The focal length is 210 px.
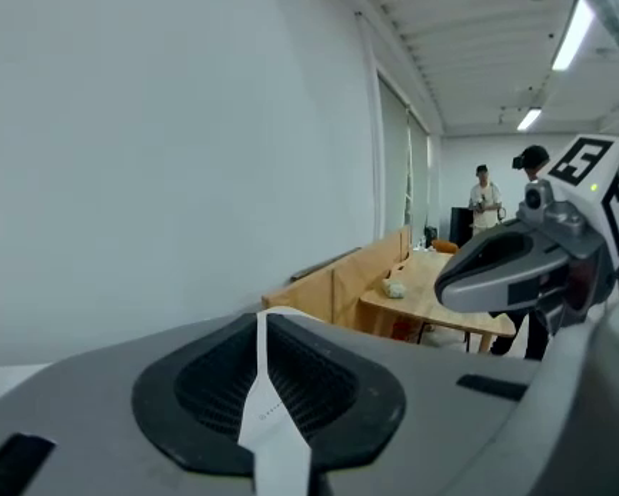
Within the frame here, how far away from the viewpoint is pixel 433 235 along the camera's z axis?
4.507 meters

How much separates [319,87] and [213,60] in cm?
53.4

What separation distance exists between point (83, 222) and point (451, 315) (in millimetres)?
1414

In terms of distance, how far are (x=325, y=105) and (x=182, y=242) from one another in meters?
0.846

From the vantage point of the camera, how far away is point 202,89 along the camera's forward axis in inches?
16.59

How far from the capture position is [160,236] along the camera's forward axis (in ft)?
1.396

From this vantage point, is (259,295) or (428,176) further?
(428,176)

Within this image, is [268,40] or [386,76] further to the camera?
[386,76]

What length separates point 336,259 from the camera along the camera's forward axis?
108.0 centimetres

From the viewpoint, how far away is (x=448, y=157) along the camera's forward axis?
445.6 cm

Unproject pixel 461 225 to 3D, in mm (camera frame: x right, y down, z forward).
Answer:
(3396, -401, 4519)

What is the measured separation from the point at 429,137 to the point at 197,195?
532.7cm

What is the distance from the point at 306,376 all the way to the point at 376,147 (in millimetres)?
1530

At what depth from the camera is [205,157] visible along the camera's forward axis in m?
0.477

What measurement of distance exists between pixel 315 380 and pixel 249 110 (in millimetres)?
687

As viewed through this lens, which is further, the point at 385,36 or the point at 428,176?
the point at 428,176

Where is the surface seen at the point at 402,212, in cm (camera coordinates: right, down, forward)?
(125.6, -44.9, 286.2)

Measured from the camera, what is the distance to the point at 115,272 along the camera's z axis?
0.353 meters

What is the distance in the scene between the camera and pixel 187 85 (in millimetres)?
388

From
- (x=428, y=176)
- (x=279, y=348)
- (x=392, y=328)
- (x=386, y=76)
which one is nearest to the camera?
(x=279, y=348)

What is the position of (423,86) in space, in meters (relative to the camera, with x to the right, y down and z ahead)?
(1.730, -2.152, 2.449)

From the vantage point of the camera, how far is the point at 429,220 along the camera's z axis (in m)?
4.628

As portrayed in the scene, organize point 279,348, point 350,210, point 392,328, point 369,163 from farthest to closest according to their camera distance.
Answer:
point 392,328 > point 369,163 > point 350,210 > point 279,348
